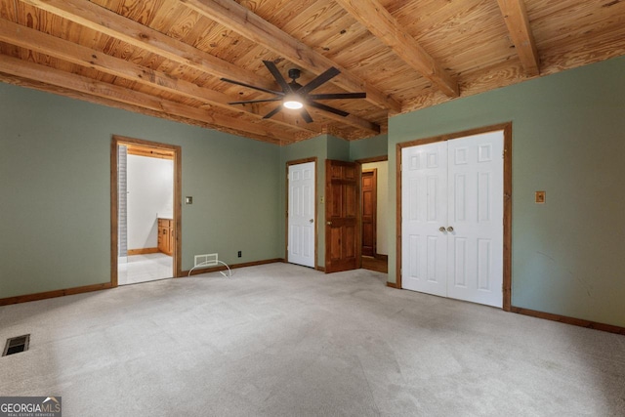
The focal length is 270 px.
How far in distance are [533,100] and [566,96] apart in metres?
0.27

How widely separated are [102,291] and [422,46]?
5.12 m

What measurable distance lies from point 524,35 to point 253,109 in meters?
3.46

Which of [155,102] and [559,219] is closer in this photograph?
[559,219]

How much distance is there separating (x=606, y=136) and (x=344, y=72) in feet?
8.95

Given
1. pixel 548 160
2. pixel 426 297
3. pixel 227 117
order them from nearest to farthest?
1. pixel 548 160
2. pixel 426 297
3. pixel 227 117

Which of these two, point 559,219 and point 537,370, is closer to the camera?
point 537,370

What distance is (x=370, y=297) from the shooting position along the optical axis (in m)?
3.68

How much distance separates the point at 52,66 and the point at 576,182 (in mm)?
6026

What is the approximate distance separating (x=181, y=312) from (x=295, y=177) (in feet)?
11.8

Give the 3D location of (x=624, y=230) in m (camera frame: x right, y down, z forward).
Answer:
(2.95, 0.21, 2.57)

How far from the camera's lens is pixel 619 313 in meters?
2.58

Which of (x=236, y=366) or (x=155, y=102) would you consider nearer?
(x=236, y=366)

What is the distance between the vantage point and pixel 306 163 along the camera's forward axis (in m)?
5.70

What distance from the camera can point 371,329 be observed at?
2.64 metres

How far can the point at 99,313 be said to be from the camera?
301cm

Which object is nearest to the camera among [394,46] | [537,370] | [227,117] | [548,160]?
[537,370]

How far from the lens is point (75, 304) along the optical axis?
332 centimetres

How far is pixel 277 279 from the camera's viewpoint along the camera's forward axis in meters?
4.56

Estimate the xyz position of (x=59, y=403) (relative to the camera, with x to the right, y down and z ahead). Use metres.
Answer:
(-1.49, 1.15, 1.60)

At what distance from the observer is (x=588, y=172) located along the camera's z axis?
2744 mm

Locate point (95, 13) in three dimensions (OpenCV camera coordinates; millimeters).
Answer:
(-1794, -1613, 2244)

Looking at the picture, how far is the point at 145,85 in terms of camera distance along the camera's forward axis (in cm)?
373
